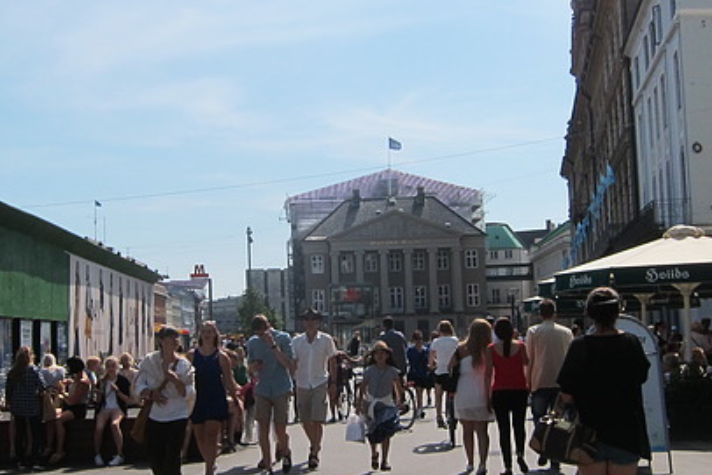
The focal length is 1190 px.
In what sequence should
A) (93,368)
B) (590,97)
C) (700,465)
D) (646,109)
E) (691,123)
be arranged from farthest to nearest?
1. (590,97)
2. (646,109)
3. (691,123)
4. (93,368)
5. (700,465)

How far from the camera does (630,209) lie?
166 ft

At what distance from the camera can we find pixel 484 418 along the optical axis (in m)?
12.4

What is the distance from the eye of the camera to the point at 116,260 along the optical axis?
3685cm

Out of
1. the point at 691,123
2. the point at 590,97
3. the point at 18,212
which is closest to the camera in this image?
the point at 18,212

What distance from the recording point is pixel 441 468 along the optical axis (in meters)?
13.5

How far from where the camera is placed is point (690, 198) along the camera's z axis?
36.5 m

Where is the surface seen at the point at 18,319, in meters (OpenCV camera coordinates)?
(-6.99, 1.71, 24.34)

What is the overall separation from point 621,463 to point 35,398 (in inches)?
394

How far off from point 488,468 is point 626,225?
34.9 meters

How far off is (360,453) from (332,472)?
2334mm

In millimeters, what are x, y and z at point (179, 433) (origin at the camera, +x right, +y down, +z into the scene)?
(-1558, 1736, 10433)

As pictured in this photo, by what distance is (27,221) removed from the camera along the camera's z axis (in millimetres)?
24855

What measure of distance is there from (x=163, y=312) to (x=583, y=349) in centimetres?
5930

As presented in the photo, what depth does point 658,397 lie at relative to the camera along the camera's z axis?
12.4 metres

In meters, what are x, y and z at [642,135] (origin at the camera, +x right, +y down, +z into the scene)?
(11.28, -4.00, 47.33)

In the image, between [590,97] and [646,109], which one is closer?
[646,109]

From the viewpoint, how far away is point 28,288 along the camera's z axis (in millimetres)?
25479

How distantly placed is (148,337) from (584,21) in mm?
39072

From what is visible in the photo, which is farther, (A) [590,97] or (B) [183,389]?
(A) [590,97]

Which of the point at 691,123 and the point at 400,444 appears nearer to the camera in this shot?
the point at 400,444

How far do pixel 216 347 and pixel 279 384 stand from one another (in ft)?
5.99

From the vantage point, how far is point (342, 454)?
51.1 ft
